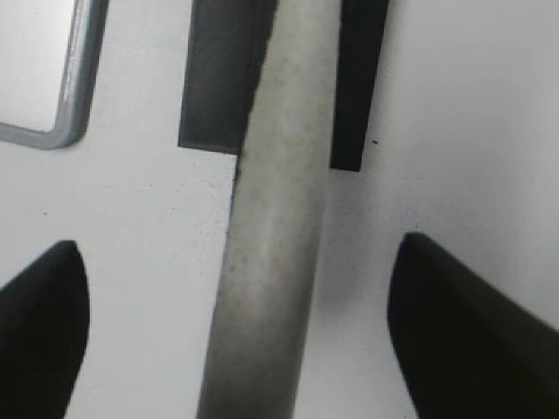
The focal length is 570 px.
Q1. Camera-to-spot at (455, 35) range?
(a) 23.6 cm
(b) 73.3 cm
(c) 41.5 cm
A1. a

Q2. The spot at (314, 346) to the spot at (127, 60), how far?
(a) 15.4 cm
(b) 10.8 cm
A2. a

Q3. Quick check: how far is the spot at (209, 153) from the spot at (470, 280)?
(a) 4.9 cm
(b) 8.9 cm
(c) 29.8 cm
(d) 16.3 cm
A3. d

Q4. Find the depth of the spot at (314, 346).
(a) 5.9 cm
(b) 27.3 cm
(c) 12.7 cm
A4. b

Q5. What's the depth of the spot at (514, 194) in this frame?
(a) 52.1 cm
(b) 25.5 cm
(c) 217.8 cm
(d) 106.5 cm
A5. b

